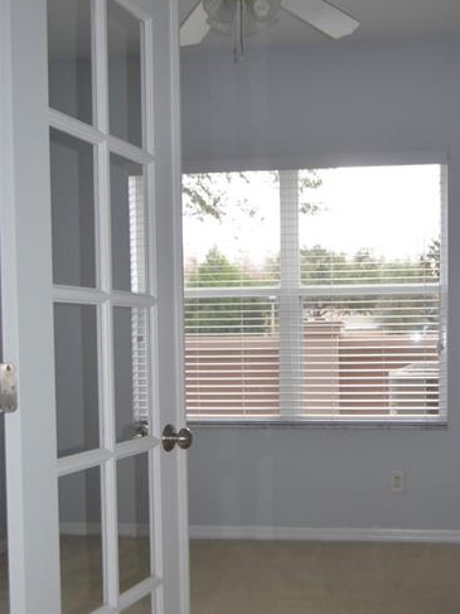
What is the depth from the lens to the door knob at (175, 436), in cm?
181.2
